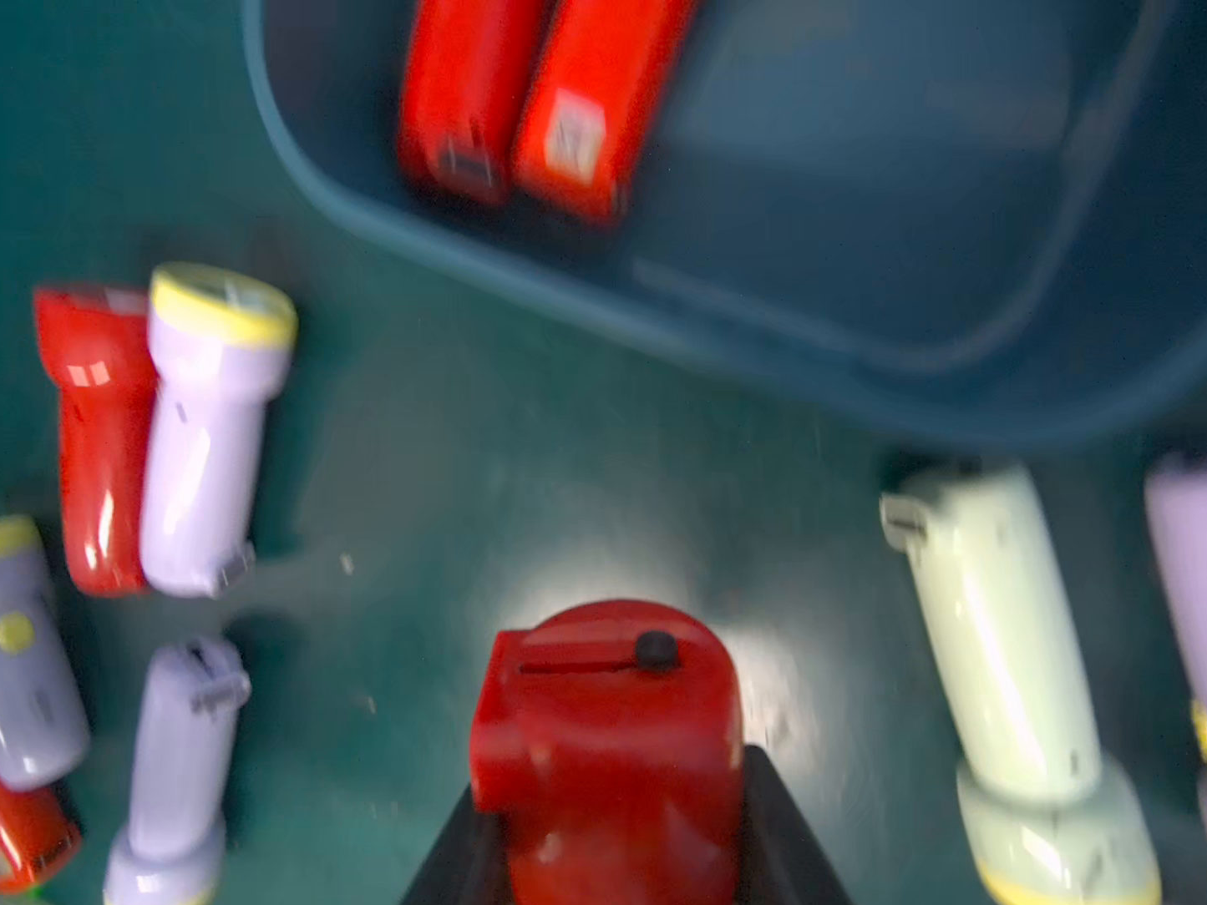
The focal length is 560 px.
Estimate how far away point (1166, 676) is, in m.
0.179
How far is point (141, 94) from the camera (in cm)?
23.5
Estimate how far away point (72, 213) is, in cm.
25.3
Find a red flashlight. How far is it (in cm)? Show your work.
Pixel: (89, 321)
Endpoints: (88, 286), (127, 593)
Size in pixels = sqrt((127 - 88)**2 + (593 - 286)**2) = 309 px
Physical size ~ 11.9 cm
Depth = focal length * physical size / size in pixels = 560 * 11.9 / 309 = 21.6 cm
